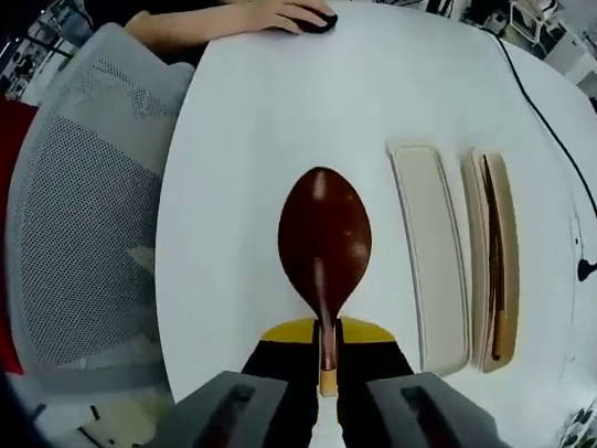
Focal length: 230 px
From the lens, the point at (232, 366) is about 18.7 centimeters away.
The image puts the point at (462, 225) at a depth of 19.2 centimeters.
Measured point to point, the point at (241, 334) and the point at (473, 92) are 41.9 centimeters apart.
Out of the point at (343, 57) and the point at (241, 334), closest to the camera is the point at (241, 334).
